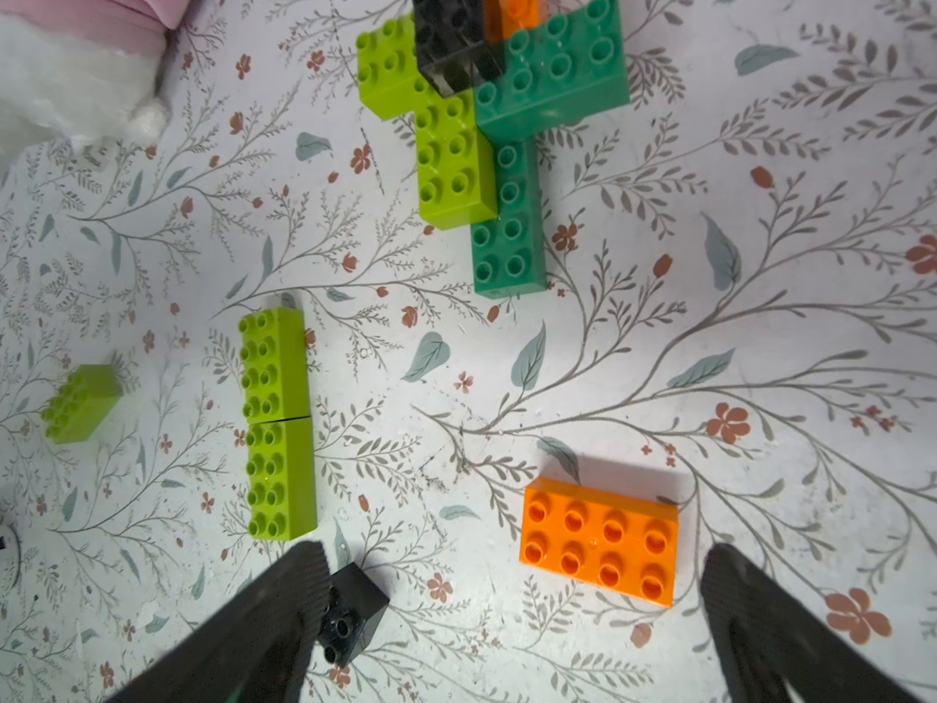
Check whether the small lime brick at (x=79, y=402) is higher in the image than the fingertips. Yes.
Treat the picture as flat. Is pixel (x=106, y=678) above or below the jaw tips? Pixel (x=106, y=678) appears below the jaw tips in the picture.
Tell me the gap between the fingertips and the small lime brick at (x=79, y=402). I estimate 41.2 cm.
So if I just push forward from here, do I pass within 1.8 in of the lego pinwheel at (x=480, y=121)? No
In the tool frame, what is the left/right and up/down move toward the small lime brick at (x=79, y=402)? You'd move 35.1 cm to the left and 9.1 cm down.
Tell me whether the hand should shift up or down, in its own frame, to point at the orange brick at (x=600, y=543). In the gripper's frame, pointing straight at the orange brick at (x=600, y=543) requires the gripper to move down.
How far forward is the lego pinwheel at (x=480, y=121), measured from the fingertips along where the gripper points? Approximately 13.2 cm.
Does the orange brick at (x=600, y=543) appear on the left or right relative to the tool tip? Right.
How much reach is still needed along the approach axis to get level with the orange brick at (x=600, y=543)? 5.0 cm ahead.
